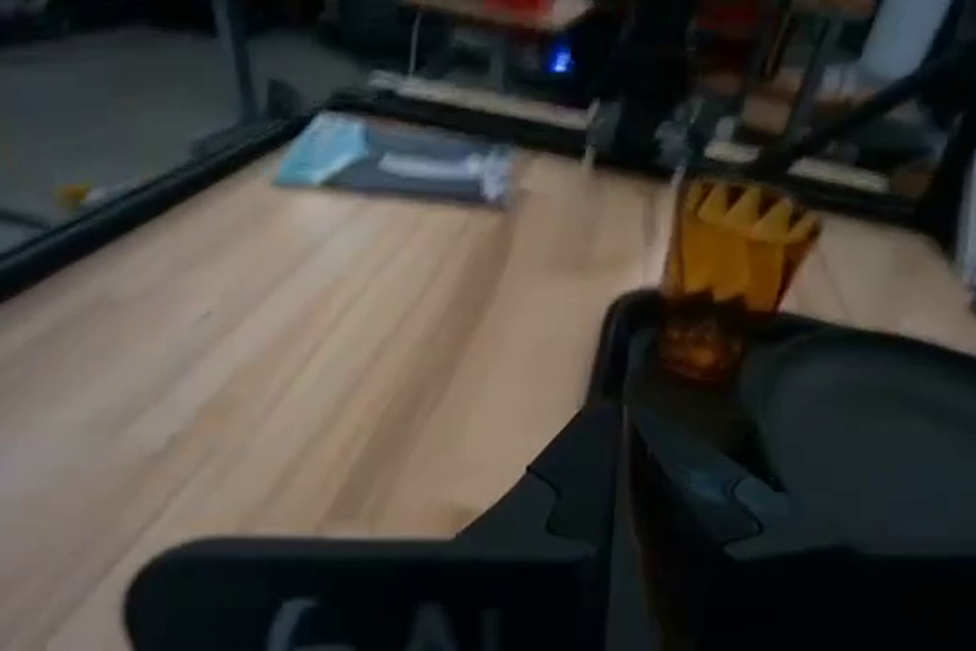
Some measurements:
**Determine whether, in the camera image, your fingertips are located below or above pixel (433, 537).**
above

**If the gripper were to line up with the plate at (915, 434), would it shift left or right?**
right

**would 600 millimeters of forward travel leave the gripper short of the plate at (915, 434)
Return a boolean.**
false

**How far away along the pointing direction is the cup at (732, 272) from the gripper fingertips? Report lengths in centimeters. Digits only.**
24.9

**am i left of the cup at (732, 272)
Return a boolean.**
true

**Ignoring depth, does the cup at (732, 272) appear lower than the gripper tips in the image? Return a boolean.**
false

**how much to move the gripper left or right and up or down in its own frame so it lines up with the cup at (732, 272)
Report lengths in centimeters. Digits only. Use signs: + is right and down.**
(8.4, 3.2)

